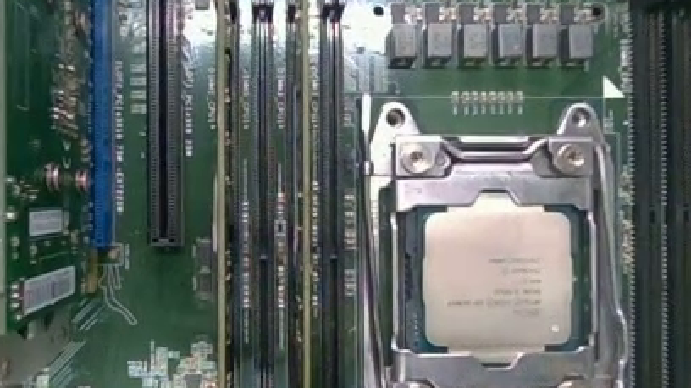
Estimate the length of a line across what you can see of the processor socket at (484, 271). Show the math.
Real span ≈ 7.5 cm
Edges: (362, 275), (618, 268)
Apparent span = √((618 - 362)² + (275 - 268)²) = 256 px
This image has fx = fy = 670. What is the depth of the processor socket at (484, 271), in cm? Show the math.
Distance = focal length · real span / apparent span = 670 · 7.5 / 256 = 19.6 cm
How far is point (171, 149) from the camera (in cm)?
19.5
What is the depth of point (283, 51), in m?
0.20
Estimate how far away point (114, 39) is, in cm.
19.9
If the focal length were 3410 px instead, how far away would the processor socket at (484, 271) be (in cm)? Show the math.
Distance = focal length · real span / apparent span = 3410 · 7.5 / 256 = 99.9 cm
